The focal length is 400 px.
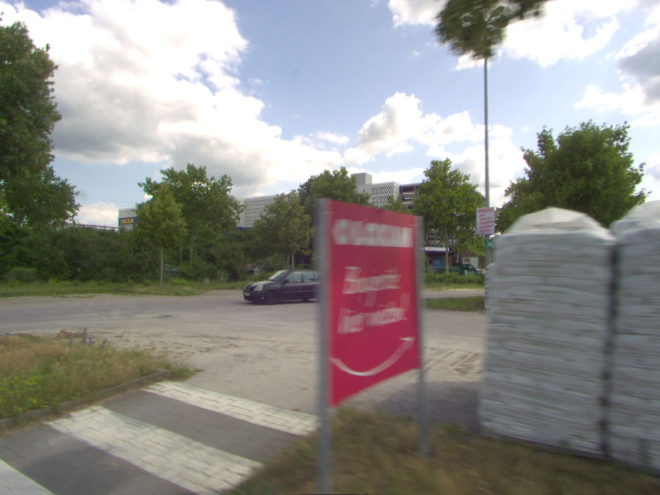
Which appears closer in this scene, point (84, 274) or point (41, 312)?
point (41, 312)

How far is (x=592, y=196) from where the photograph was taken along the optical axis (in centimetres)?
1565

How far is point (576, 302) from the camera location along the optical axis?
283cm

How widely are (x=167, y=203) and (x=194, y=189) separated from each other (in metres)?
16.1

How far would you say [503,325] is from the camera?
11129mm

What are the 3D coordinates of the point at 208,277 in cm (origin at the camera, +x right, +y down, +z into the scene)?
(-913, 216, 3036)

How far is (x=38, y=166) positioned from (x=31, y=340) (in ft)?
9.08

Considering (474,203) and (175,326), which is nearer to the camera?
(175,326)

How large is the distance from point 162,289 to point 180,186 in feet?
53.0

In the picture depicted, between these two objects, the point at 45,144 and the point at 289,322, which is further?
the point at 289,322

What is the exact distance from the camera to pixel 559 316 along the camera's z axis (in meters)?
2.88

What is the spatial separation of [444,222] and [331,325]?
38205 millimetres

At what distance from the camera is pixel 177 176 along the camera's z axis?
3602 cm

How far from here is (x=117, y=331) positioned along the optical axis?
28.5 feet

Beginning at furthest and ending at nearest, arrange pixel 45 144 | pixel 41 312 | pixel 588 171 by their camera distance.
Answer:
1. pixel 588 171
2. pixel 41 312
3. pixel 45 144

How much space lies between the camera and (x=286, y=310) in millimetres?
14076

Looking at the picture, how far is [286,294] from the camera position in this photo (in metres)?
16.5

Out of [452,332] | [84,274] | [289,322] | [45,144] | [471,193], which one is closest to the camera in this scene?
[45,144]

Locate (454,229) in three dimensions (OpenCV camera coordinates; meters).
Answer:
(15.31, -2.03, 49.60)

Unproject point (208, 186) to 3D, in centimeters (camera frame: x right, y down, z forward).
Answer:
(-1097, -529, 3672)

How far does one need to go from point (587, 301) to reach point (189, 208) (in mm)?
39404

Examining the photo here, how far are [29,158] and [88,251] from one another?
80.3ft

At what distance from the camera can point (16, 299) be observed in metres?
16.3
